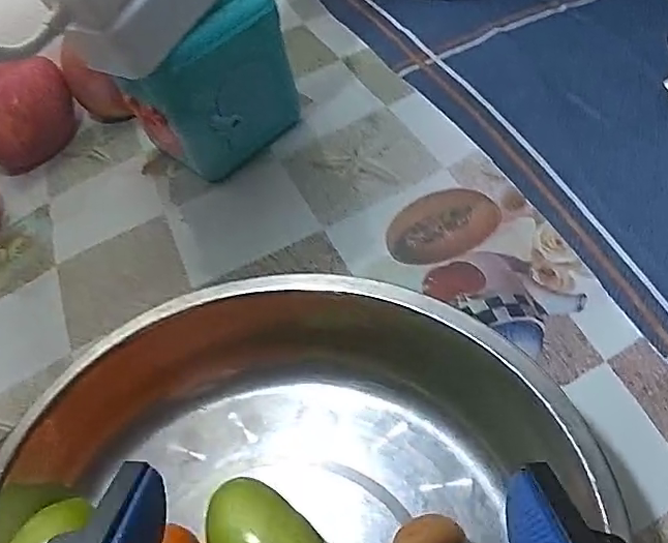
If I'm looking through this camera, how far away is the spot at (x=346, y=293)?
Answer: 0.232 m
Estimate the distance between the camera and the spot at (x=293, y=158).
Answer: 0.333 m
which one is more distant the spot at (x=33, y=492) or the spot at (x=403, y=232)
Answer: the spot at (x=403, y=232)
Give the 3D distance separating the spot at (x=154, y=391) and the spot at (x=403, y=232).
Answer: 0.129 m
What's the length of the vector from the spot at (x=464, y=281) to the spot at (x=346, y=293)?
Answer: 0.058 m
